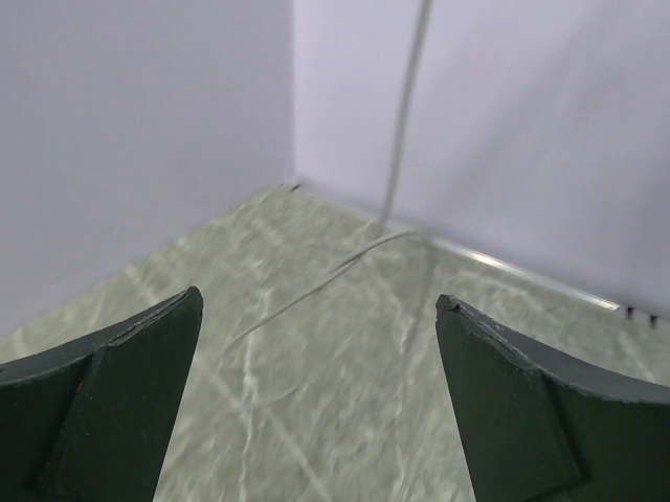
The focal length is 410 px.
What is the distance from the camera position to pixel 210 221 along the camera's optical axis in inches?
27.22

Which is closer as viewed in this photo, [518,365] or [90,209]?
[518,365]

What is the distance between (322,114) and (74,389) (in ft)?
2.41

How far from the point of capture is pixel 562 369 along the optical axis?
0.08 metres

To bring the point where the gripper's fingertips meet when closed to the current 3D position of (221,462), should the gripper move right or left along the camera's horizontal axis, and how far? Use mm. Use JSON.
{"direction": "left", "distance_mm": 98}

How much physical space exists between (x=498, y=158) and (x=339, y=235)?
274mm

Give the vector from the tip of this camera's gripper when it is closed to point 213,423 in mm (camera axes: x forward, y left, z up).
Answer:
(256, 114, -151)

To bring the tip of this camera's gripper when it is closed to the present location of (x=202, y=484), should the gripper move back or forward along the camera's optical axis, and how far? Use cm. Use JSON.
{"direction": "forward", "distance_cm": 20.9}

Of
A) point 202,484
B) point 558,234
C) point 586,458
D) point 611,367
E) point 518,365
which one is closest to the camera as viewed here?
point 586,458

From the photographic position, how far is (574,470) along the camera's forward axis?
66mm

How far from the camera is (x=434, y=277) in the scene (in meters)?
0.61

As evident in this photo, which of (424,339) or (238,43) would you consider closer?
(424,339)

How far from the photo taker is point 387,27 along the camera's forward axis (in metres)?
0.62

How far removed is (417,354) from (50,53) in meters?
0.51

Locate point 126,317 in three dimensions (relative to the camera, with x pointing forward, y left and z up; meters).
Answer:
(0.510, 0.260, -0.080)

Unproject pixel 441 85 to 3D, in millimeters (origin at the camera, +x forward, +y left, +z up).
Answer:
(615, -162, 254)

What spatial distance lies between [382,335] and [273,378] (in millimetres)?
144

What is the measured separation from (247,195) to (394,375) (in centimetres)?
45.0

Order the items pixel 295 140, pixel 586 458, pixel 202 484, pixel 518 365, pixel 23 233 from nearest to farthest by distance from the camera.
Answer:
pixel 586 458 < pixel 518 365 < pixel 202 484 < pixel 23 233 < pixel 295 140

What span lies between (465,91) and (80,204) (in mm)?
546

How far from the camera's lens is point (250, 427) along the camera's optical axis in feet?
1.33

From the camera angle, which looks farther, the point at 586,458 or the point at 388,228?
the point at 388,228

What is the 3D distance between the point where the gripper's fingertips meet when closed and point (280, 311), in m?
0.39

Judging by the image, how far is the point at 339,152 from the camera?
0.78 m

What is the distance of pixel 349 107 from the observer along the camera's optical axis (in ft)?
2.36

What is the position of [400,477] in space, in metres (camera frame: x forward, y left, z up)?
(0.374, -0.061, -0.206)

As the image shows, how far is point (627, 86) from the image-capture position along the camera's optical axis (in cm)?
49.6
